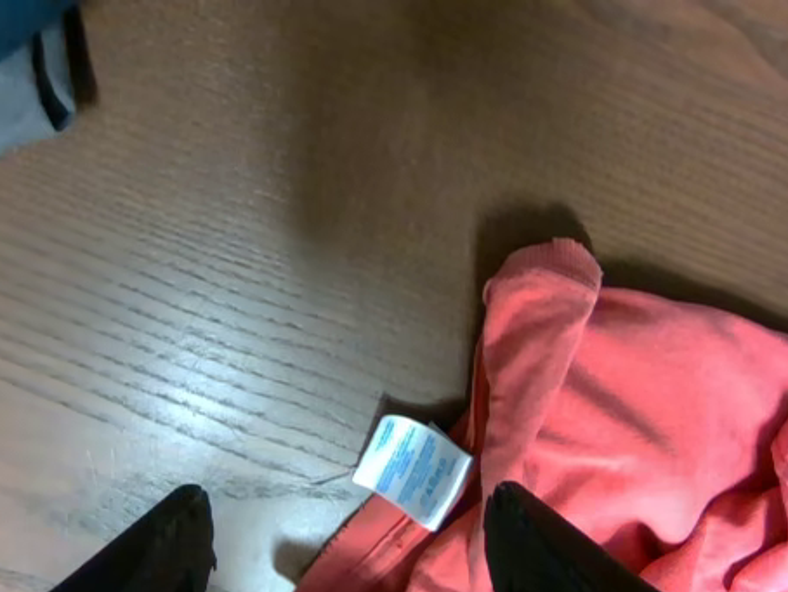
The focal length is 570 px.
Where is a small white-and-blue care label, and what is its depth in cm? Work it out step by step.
Pixel: (410, 469)
Opposite edges: (371, 439), (458, 495)
Apparent size = √((458 - 371)² + (495 - 439)²) = 103 px
Actual size ≈ 3.6 cm
Depth = focal length × actual size / apparent size = 570 × 3.6 / 103 = 19.9 cm
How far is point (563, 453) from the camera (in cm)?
19.0
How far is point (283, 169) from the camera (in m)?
0.182
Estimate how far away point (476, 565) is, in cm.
19.2
